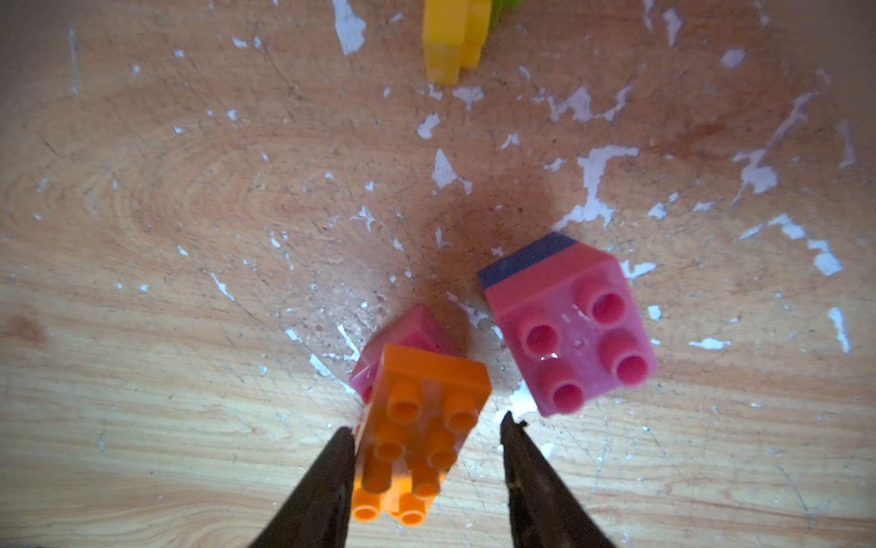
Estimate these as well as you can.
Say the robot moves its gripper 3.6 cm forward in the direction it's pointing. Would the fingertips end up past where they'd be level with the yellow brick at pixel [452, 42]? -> yes
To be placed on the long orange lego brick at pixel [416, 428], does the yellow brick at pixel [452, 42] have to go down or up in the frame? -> down
